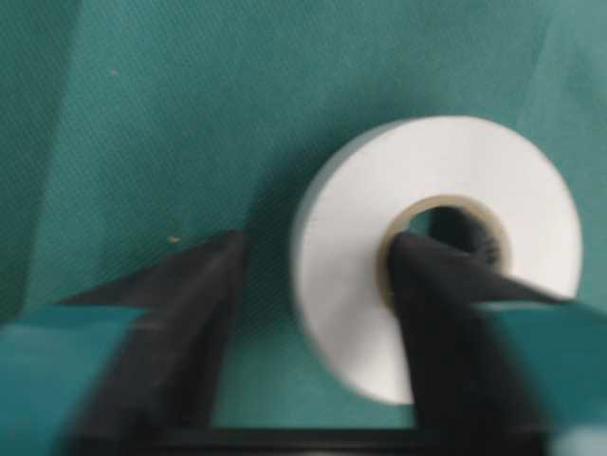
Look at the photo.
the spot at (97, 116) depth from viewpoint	15.5 cm
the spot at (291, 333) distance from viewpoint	17.2 cm
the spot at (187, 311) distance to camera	10.5 cm
